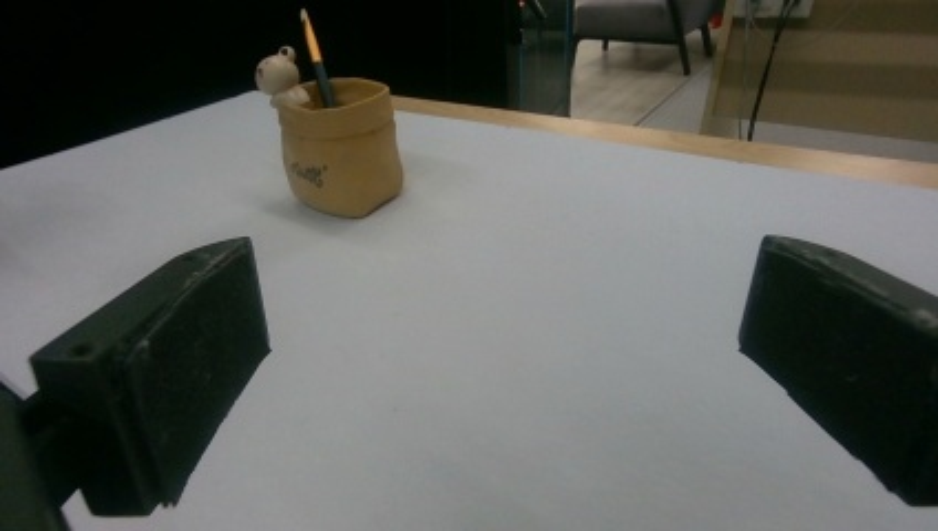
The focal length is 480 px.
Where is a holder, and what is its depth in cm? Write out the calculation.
Position in the image: (335, 144)
Opposite edges: (285, 157), (394, 141)
Size in the image = √((394 − 285)² + (157 − 141)²) = 110 px
Physical size ≈ 7.5 cm
Depth = focal length × physical size ÷ size in the image = 480 × 7.5 ÷ 110 = 32.7 cm
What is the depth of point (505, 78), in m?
1.56
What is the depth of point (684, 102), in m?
2.56
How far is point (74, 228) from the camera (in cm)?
35.5
